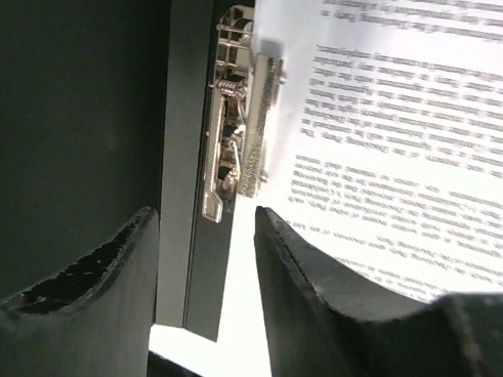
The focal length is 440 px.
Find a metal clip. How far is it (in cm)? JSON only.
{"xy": [242, 86], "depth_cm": 18.8}
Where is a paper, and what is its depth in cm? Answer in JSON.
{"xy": [448, 25], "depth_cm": 14.5}
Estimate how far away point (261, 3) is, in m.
0.169
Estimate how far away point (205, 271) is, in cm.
25.0
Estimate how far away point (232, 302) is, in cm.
25.2
